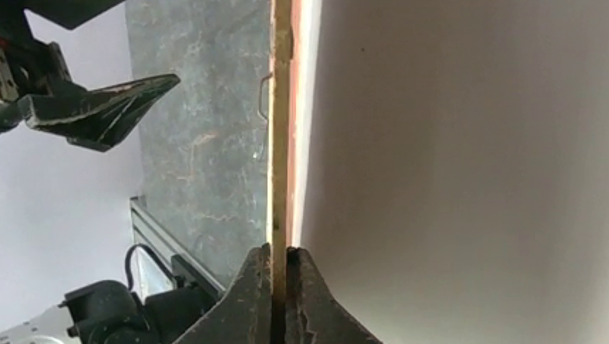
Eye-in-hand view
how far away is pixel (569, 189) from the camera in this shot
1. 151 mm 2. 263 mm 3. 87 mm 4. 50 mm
2.
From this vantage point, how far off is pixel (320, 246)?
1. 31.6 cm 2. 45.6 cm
2.
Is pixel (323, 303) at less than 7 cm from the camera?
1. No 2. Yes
1.
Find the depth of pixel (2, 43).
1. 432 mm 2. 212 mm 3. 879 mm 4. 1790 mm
1.
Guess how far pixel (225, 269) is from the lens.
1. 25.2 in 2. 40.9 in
1.
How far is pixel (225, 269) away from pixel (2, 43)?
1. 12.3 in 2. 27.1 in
1.
